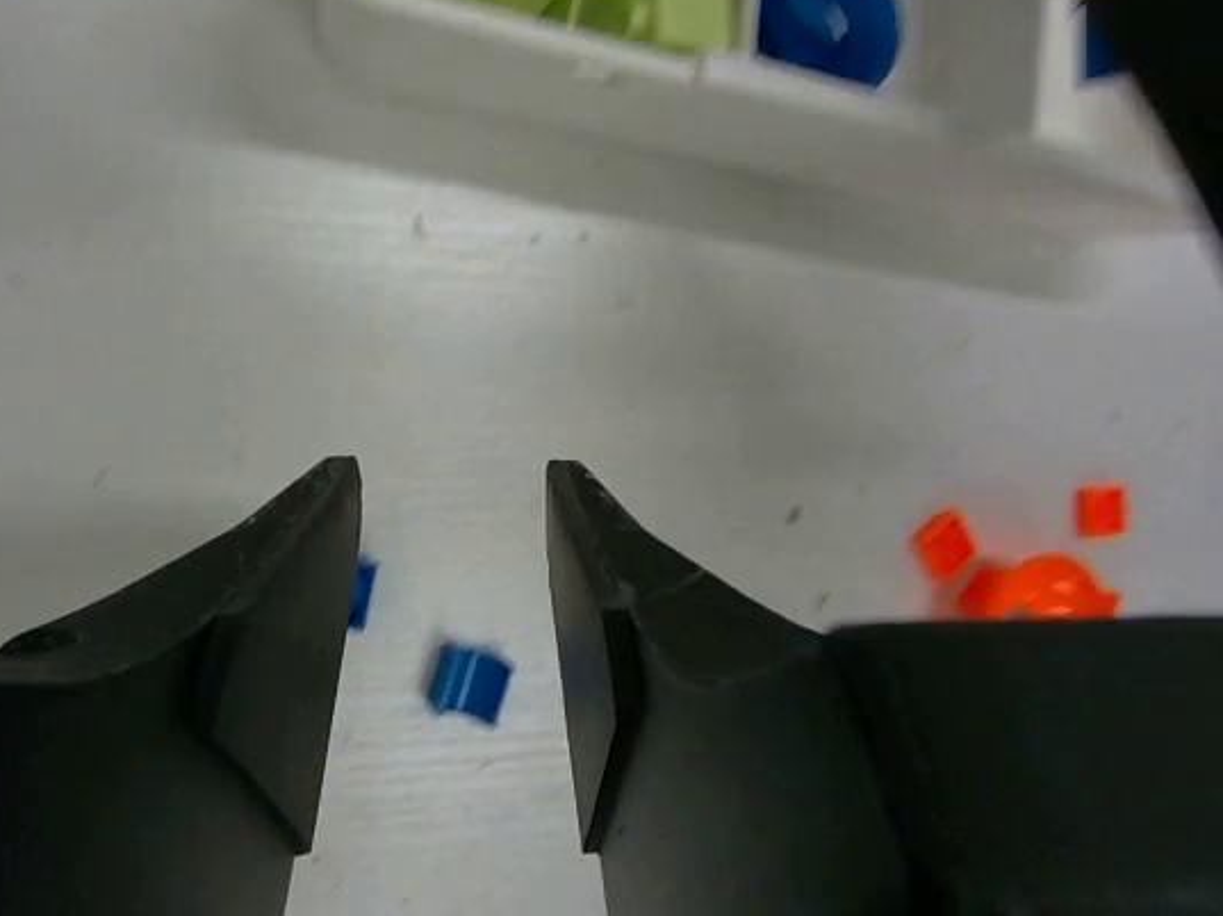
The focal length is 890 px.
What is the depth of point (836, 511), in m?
0.26
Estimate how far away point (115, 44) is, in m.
0.19
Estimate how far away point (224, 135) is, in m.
0.20
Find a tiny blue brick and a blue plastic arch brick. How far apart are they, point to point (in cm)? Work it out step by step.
Tiny blue brick: pixel (472, 677), depth ≈ 21.4 cm
Blue plastic arch brick: pixel (830, 21), depth ≈ 22.3 cm
Difference across the image ≈ 18.5 cm
Depth difference = 22.3 - 21.4 = 0.9 cm
Total distance = sqrt(difference across the image^2 + depth difference^2) = sqrt(18.5^2 + 0.9^2) = 18.5 cm
